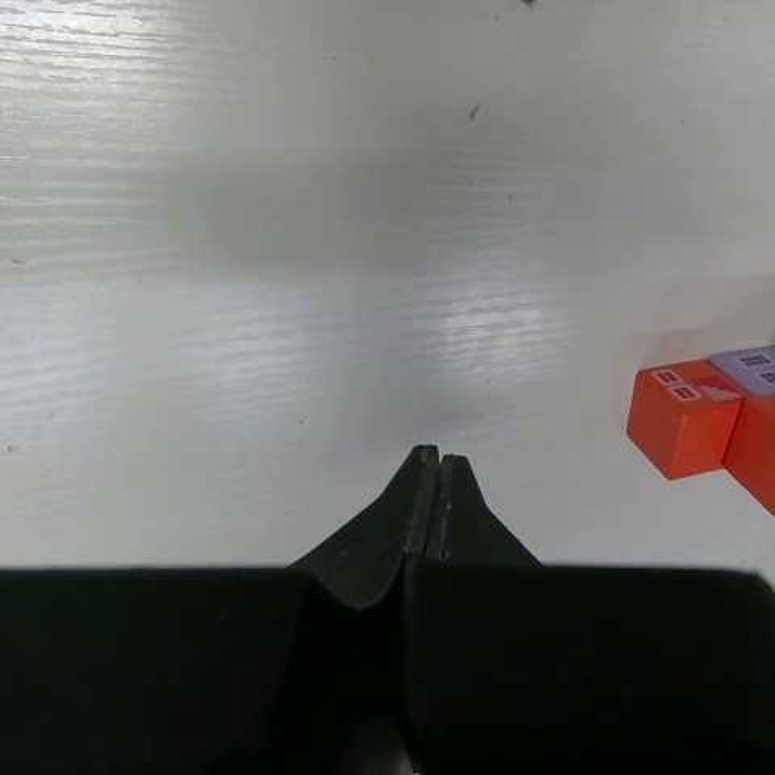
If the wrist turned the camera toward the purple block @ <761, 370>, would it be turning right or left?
Right.
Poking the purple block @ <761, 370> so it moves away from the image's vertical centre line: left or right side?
Left.
